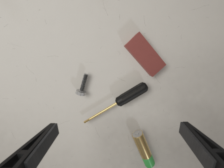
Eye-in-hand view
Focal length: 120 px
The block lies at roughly 159 mm from the camera.
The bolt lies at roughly 168 mm from the camera.
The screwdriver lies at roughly 169 mm from the camera.
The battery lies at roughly 189 mm from the camera.
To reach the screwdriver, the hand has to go right.
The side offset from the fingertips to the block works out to 35 mm right.
